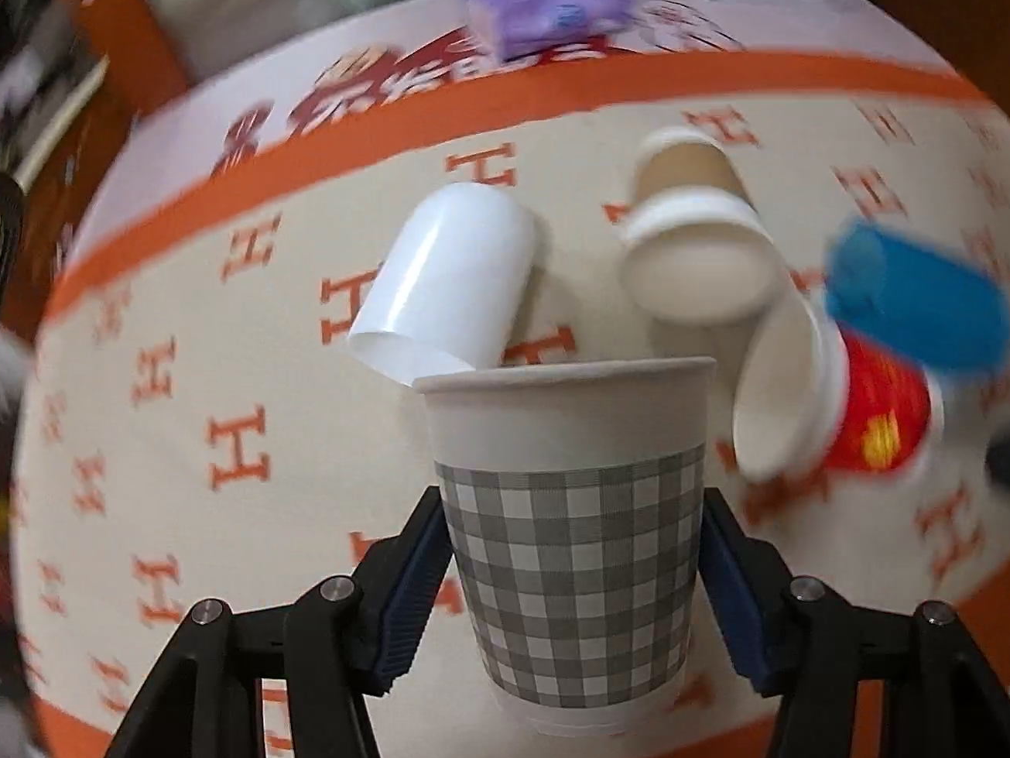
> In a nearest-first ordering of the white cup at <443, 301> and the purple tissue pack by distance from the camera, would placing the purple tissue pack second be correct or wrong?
correct
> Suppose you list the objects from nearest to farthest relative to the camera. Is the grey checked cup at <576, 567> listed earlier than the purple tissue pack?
yes
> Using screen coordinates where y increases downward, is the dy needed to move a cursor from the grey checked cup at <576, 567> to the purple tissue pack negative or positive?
negative
